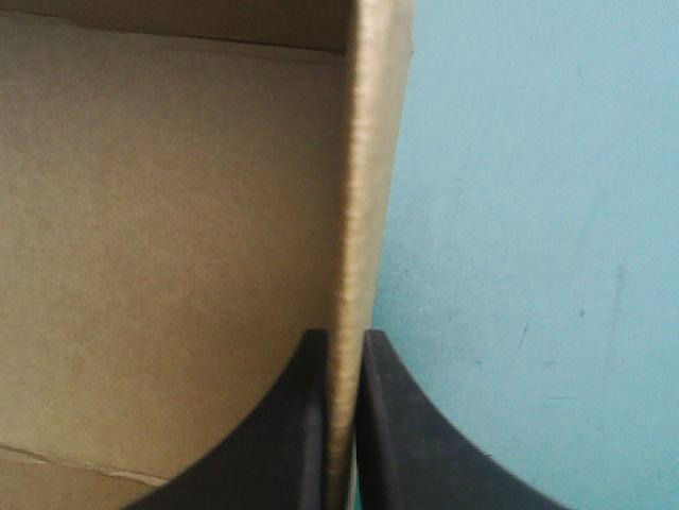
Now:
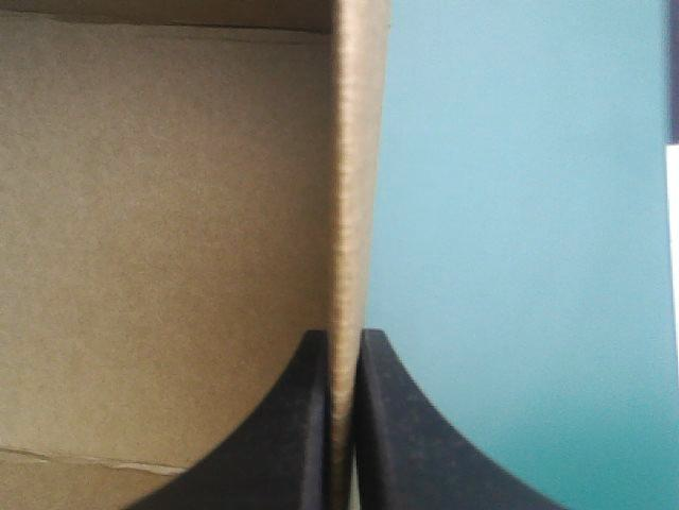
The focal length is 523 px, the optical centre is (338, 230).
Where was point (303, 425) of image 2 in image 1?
on the gripper
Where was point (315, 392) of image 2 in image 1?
on the gripper
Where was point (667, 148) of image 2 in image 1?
out of view
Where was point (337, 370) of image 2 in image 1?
moved
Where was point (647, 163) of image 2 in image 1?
out of view
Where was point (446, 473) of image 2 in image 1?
on the gripper
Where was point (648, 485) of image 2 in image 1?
out of view
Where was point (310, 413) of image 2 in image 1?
on the gripper
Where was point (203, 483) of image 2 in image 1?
on the gripper
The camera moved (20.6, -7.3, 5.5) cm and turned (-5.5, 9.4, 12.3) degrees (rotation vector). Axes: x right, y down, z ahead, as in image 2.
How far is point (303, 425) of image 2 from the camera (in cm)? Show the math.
In image 1: it moves with the camera, so can't triangulate
Depth by eye ~ 8.0 cm
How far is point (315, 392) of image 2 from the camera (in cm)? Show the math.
In image 1: it moves with the camera, so can't triangulate
Depth by eye ~ 9.0 cm
